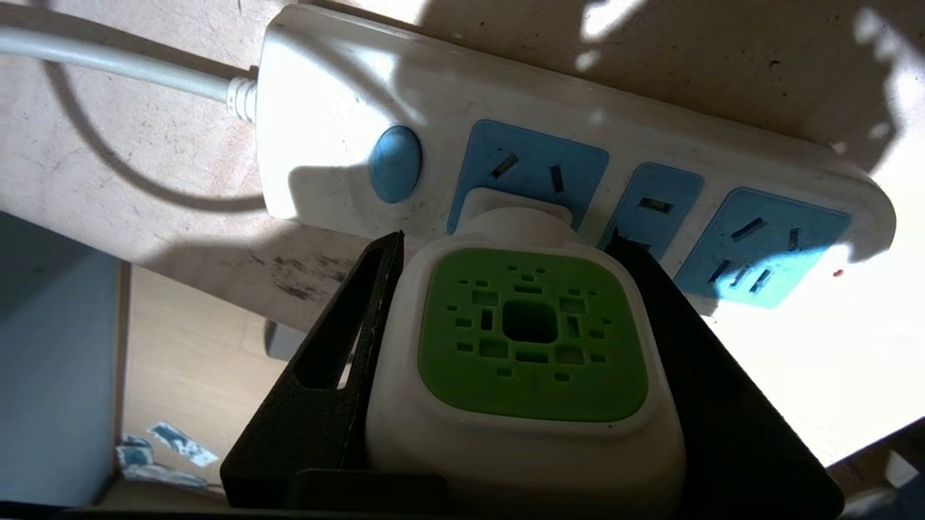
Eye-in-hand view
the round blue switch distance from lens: 11.8 cm
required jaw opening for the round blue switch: 1.3 cm
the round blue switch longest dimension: 2.0 cm
